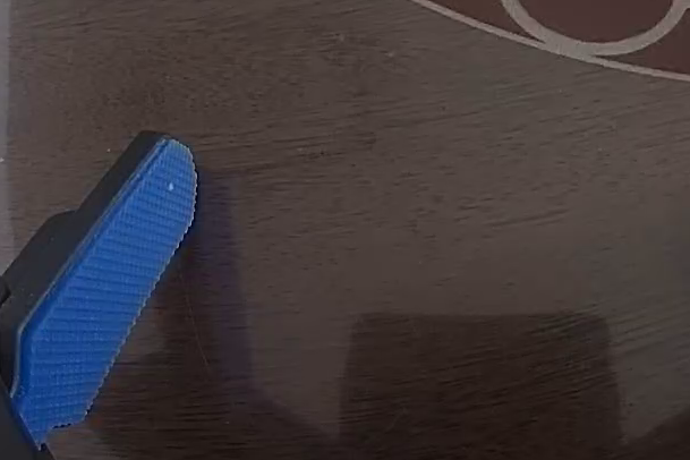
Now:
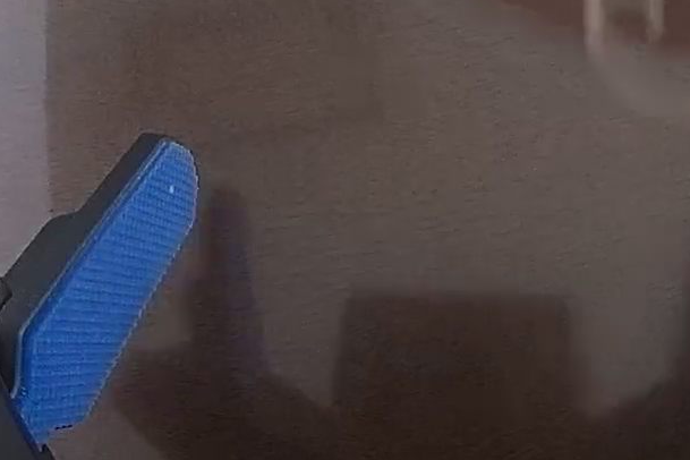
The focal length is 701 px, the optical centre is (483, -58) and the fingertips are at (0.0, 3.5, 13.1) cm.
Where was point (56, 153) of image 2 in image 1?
[15, 161]
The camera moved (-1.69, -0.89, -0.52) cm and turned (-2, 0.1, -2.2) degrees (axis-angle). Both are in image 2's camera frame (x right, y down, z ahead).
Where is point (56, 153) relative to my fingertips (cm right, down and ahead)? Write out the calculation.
Match in image 1: (15, 161)
Lens distortion: too large to triangulate
Estimated depth ~ 12.1 cm
Right of the camera ~ -8.9 cm
Down from the camera ~ 4.4 cm
From the fingertips = (right, down, depth) - fingertips = (-8.9, 4.4, 12.1) - (0.0, 3.5, 13.1) = (-8.9, 0.9, -1.0) cm
Would closing now pinch that exact spot? no
